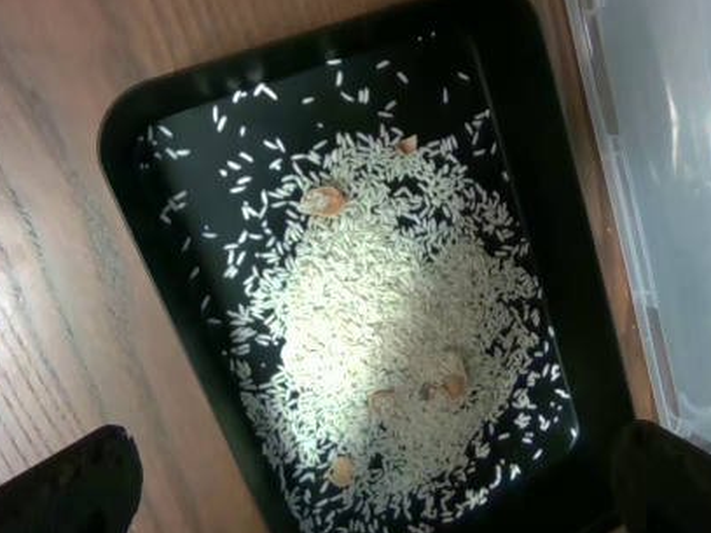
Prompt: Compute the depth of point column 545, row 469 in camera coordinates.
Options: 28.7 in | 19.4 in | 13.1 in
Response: 13.1 in

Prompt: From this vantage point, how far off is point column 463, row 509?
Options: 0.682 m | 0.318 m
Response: 0.318 m

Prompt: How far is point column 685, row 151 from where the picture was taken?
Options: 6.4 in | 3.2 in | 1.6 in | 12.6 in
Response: 12.6 in

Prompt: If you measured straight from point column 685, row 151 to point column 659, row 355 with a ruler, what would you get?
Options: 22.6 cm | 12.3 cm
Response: 12.3 cm

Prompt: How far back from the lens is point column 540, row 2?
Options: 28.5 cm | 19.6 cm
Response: 28.5 cm

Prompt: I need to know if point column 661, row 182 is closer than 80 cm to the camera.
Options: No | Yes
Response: Yes

